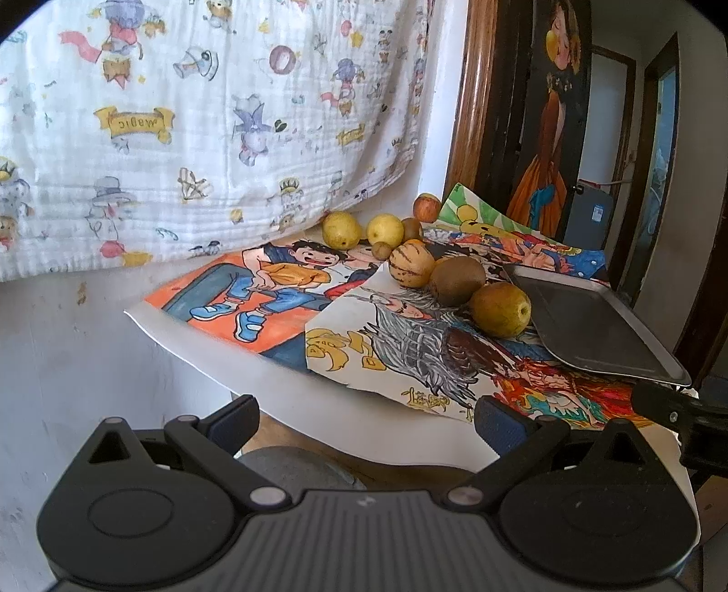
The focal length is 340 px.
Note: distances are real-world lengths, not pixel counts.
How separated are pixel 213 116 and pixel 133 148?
0.08 m

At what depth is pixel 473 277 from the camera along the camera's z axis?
33.6 centimetres

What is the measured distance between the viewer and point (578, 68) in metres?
1.01

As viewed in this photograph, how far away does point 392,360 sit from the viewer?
0.24m

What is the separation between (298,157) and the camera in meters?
0.36

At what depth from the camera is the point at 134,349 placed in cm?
27.2

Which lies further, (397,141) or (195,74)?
(397,141)

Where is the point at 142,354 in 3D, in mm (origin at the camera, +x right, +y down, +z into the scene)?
(-224, 38, 280)

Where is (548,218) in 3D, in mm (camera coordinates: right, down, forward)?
(812, -437, 1310)

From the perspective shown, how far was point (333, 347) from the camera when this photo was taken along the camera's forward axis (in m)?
0.24

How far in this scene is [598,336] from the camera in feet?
1.11

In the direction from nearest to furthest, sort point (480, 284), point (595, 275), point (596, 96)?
point (480, 284) → point (595, 275) → point (596, 96)

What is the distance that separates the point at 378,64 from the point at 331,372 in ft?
1.50

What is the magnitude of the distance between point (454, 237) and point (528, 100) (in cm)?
73.1

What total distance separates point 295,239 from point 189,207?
0.655 feet

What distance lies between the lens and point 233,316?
265 mm
